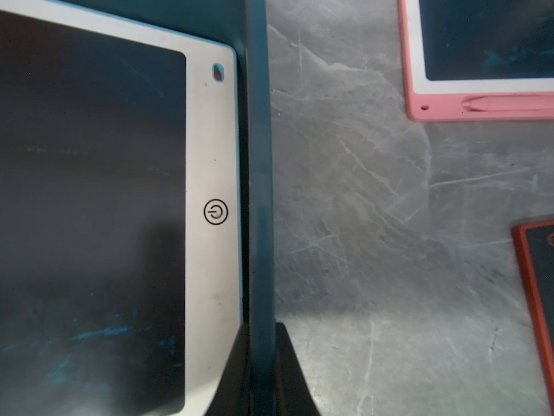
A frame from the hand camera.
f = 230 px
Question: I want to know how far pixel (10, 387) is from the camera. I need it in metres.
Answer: 0.085

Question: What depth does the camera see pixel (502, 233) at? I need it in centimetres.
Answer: 15.5

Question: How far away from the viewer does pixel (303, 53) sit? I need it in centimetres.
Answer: 16.3

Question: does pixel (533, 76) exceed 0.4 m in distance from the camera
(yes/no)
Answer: no

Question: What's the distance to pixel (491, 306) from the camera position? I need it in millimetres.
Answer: 151

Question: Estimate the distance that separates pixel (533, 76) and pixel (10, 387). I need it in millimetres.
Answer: 318

